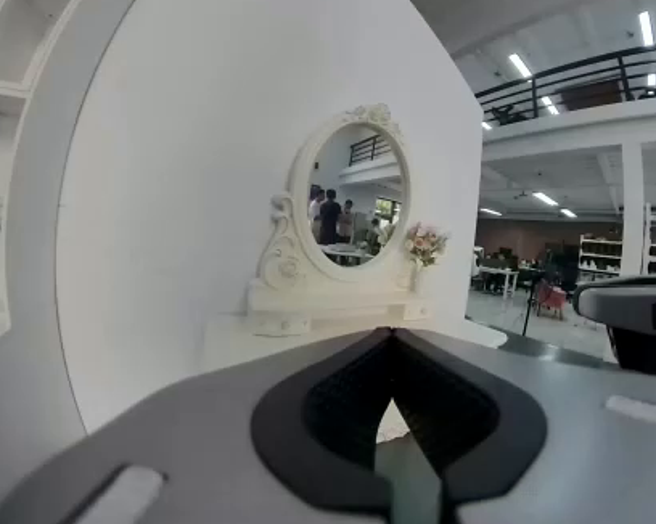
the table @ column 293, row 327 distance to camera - 75.2 cm
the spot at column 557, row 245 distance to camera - 416.6 cm
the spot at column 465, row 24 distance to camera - 249.4 cm
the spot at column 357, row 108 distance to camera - 76.9 cm
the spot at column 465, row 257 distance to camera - 124.7 cm
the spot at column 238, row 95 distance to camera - 67.4 cm
